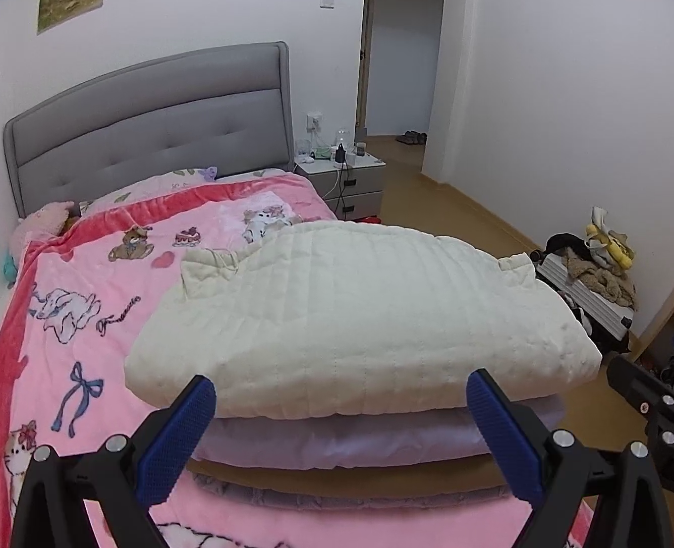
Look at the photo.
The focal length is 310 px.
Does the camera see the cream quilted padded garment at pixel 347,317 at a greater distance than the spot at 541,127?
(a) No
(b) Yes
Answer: a
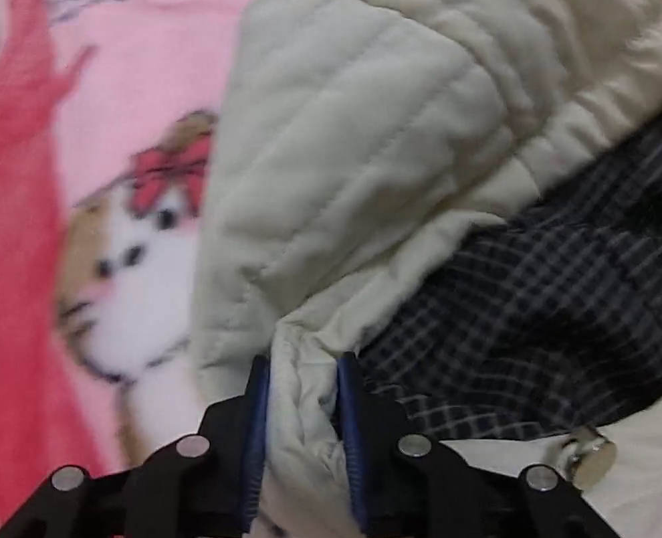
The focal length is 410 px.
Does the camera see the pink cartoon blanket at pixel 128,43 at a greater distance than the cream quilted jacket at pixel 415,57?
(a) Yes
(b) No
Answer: a
